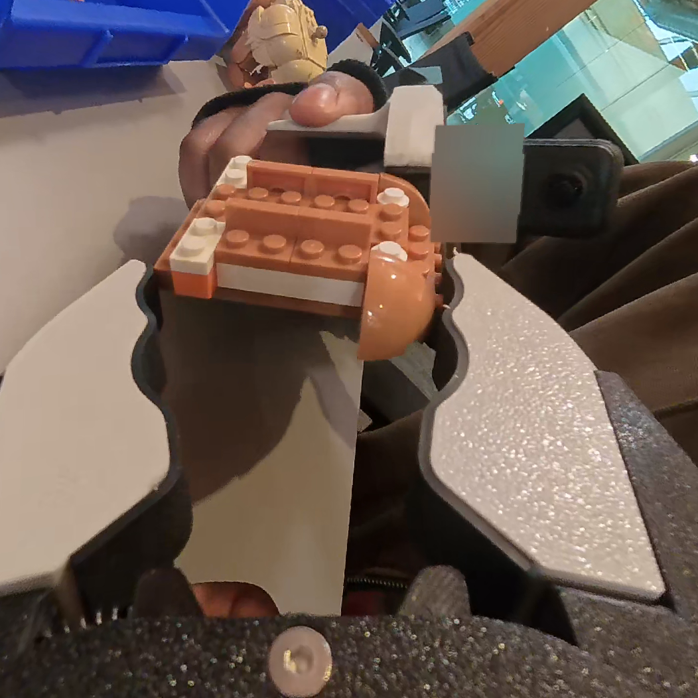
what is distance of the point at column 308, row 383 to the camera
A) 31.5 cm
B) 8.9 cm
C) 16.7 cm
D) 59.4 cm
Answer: A
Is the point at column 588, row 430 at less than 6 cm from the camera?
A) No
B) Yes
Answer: A
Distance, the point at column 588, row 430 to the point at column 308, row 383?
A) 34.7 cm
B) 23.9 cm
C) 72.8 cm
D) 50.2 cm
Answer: B
